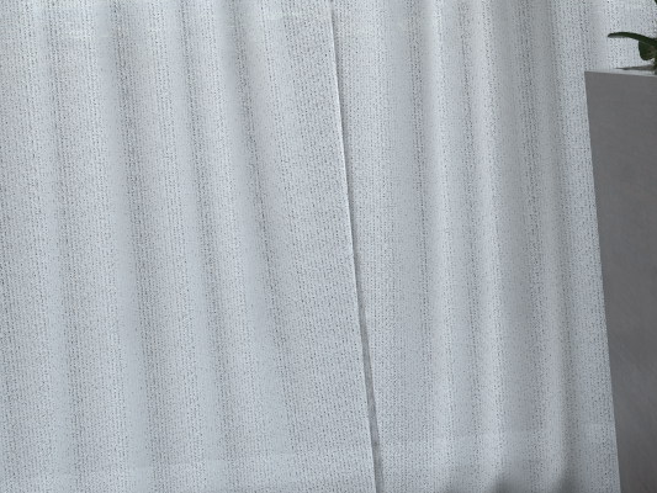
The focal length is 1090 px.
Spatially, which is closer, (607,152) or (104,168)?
(607,152)

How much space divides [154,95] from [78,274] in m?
0.40

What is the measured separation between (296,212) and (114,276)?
0.41m

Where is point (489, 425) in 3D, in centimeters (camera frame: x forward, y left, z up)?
(238, -34, -37)

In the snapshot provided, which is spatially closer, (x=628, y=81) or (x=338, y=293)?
(x=628, y=81)

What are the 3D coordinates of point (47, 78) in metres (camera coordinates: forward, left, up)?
(2.25, 0.58, 0.35)

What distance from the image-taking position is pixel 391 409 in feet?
7.78

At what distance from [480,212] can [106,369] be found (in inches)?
33.6

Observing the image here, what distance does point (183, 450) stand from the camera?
7.86ft

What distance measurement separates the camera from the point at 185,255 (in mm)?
2348

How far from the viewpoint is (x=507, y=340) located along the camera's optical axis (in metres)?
2.36

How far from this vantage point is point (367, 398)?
236 cm

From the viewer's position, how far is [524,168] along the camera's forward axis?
7.36ft

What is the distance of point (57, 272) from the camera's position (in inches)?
91.7

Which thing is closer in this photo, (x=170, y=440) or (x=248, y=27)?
(x=248, y=27)

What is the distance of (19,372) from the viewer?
235 centimetres

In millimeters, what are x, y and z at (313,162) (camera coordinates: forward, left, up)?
(2276, 31, 176)

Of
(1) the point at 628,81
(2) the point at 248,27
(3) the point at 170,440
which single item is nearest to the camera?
(1) the point at 628,81

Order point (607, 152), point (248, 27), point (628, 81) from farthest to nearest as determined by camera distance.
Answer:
point (248, 27)
point (607, 152)
point (628, 81)

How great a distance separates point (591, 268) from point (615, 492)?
470mm

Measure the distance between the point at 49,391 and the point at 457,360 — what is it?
86 centimetres

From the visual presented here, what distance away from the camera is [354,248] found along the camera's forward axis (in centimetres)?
230

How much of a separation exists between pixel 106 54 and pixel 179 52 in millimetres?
149
